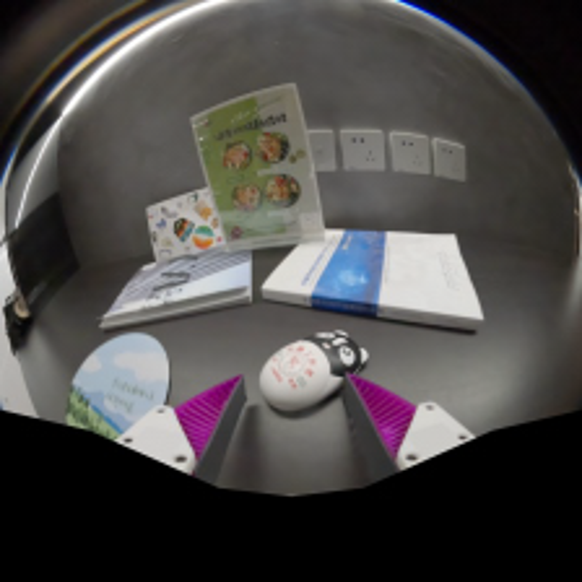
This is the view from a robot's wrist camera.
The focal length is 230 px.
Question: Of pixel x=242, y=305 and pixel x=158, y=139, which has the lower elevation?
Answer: pixel x=242, y=305

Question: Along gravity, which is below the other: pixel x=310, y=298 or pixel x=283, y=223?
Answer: pixel x=310, y=298

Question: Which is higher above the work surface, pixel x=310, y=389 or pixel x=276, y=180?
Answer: pixel x=276, y=180

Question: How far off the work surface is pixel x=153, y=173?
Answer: about 235 mm

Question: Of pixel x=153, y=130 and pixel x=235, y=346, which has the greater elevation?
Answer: pixel x=153, y=130

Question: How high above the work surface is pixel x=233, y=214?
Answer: about 90 mm

